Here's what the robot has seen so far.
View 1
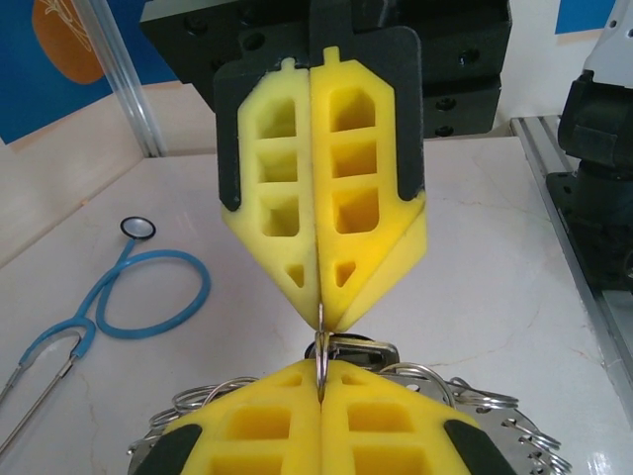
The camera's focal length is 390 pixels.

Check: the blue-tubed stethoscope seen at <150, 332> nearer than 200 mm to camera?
No.

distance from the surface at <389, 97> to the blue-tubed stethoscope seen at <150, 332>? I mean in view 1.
367 mm.

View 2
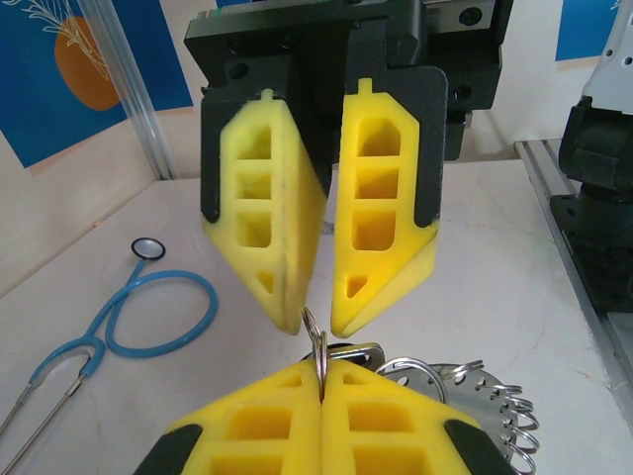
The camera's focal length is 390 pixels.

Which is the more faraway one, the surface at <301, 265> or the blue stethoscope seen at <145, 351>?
The blue stethoscope seen at <145, 351>.

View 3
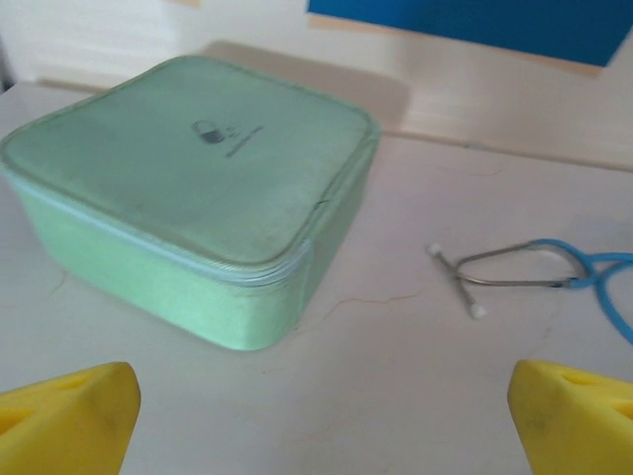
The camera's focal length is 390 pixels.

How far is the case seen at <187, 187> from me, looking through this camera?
262 mm.

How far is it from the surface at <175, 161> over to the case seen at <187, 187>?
31 mm.

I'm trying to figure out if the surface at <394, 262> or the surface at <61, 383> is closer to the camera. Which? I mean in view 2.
The surface at <394, 262>.

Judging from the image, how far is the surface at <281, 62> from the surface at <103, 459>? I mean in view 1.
320 mm.

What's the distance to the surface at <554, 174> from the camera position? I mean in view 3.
548 mm.

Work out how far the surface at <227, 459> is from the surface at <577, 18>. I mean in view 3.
610 mm.

